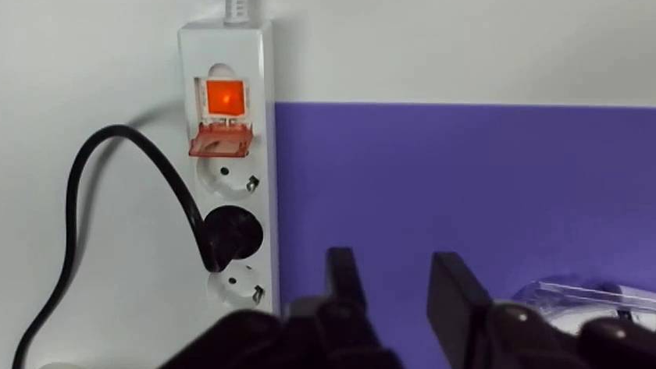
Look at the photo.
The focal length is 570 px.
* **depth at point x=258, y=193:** 0.352 meters
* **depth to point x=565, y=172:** 0.387 meters
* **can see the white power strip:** Y
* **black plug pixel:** x=236, y=231
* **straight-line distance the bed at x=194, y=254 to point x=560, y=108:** Bed not found
